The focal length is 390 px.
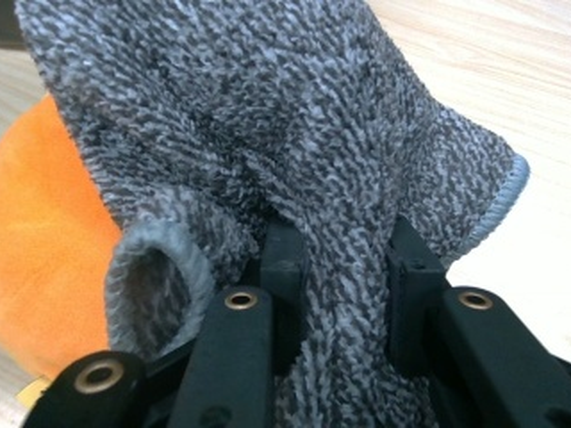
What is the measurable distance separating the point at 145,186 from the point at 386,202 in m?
0.052

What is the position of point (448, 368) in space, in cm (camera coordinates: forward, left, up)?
(6.7, -2.9, -2.7)

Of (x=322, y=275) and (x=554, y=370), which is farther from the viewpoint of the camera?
(x=322, y=275)

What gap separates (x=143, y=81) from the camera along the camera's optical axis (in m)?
0.078

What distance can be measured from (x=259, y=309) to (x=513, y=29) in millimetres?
302

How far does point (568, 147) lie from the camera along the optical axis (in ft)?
0.711

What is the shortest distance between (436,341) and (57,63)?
0.289 feet

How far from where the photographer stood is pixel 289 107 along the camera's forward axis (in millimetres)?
83

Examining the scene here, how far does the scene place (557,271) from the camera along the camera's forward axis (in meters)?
0.180

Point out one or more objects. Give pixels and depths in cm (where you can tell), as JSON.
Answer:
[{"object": "ball", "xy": [20, 241]}, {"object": "grey cloth", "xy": [281, 152], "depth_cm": 8.6}]

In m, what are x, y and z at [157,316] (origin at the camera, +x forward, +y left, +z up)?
(0.086, 0.028, -0.023)

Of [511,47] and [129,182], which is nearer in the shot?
[129,182]

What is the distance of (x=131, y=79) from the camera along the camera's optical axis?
77 mm

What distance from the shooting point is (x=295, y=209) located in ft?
0.284

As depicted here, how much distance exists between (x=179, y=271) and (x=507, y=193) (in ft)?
0.340

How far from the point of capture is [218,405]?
48mm

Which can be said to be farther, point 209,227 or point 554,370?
point 209,227

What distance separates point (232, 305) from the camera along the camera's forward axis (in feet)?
0.228
